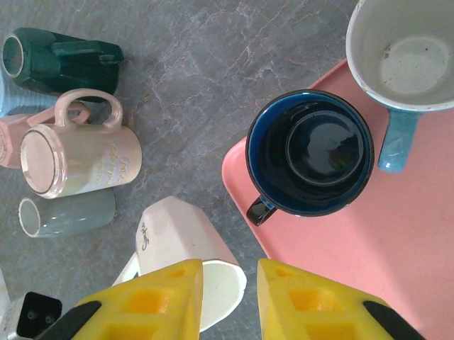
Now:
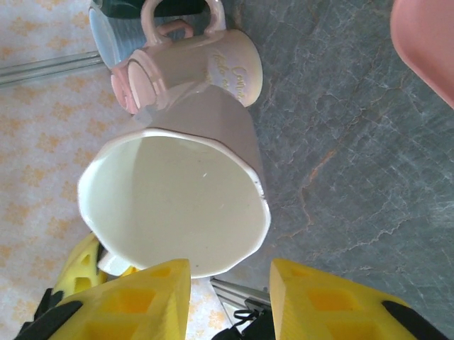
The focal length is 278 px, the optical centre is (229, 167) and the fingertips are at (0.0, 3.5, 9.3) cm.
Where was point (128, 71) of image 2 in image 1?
[26, 136]
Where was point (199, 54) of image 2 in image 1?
[97, 141]
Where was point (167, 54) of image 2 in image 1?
[71, 135]
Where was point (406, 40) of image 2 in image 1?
[228, 177]
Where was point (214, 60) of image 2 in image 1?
[108, 149]
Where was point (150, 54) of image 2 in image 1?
[56, 131]
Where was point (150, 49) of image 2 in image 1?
[56, 128]
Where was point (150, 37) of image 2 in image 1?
[59, 120]
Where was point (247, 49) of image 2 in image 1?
[134, 145]
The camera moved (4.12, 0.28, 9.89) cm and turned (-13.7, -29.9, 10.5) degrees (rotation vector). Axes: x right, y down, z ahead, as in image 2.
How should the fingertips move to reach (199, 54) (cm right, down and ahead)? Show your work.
Same point in image 1: (97, 141)
Lens distortion: small
With the camera's turn undone = (97, 141) rotated by (13.7, 29.9, -10.5) degrees = (240, 87)
Shift in x = 240 − 199 = 41 px
Pixels from centre = 240 − 229 = 11 px
Depth = (focal length × move right − pixels from centre × move ahead) / shift = (278 × 4.12 − 11 × 9.89) / 41 = (1145.36 − 108.79) / 41 = 1036.57 / 41 = 25.3 cm
Right of the camera = (x − centre x) × depth / focal length = (199 − 229) × 25.3 / 278 = -2.7 cm
Down from the camera = (y − centre y) × depth / focal length = (54 − 167) × 25.3 / 278 = -10.3 cm
From the fingertips = (right, down, depth) − fingertips = (-2.7, -10.3, 25.3) − (0.0, 3.5, 9.3) = (-2.7, -13.8, 16.0) cm
Between the fingers? no
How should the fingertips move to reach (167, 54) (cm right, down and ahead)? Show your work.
Same point in image 1: (71, 135)
Lens distortion: small
With the camera's turn undone = (71, 135) rotated by (13.7, 29.9, -10.5) degrees = (219, 87)
Shift in x = 219 − 167 = 52 px
Pixels from centre = 219 − 229 = -10 px
Depth = (focal length × move right − pixels from centre × move ahead) / shift = (278 × 4.12 − (-10) × 9.89) / 52 = (1145.36 − (-98.9)) / 52 = 1244.26 / 52 = 23.9 cm
Right of the camera ≈ -5.5 cm
Down from the camera ≈ -9.9 cm
From the fingertips = (right, down, depth) − fingertips = (-5.5, -9.9, 23.9) − (0.0, 3.5, 9.3) = (-5.5, -13.4, 14.6) cm
Between the fingers? no
